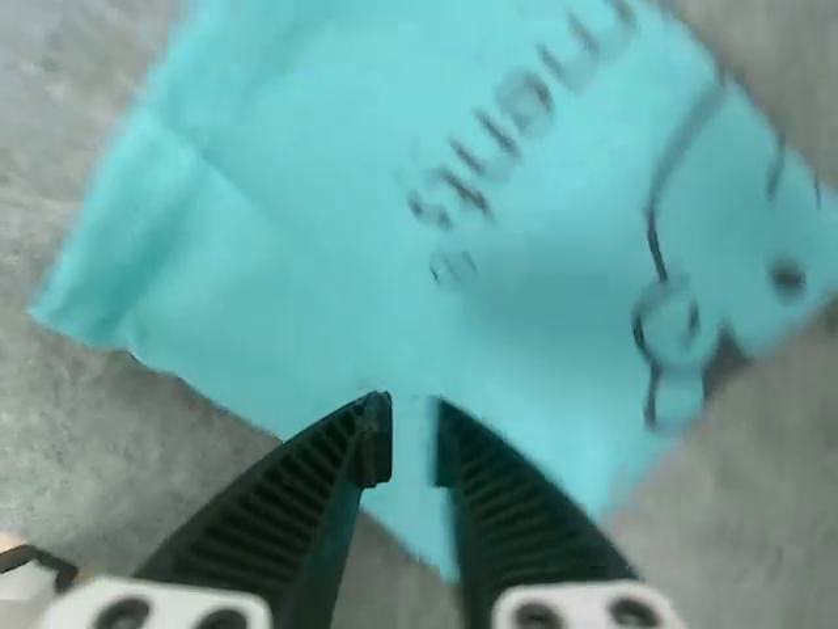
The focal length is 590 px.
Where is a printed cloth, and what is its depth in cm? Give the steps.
Pixel: (524, 198)
Edge pixels: (169, 49), (704, 387)
Size in the image = √((704 - 169)² + (387 - 49)²) = 633 px
True size ≈ 17.3 cm
Distance from the camera = focal length · true size / size in the image = 590 · 17.3 / 633 = 16.1 cm
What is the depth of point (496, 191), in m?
0.16
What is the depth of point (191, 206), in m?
0.16
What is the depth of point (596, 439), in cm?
18.3
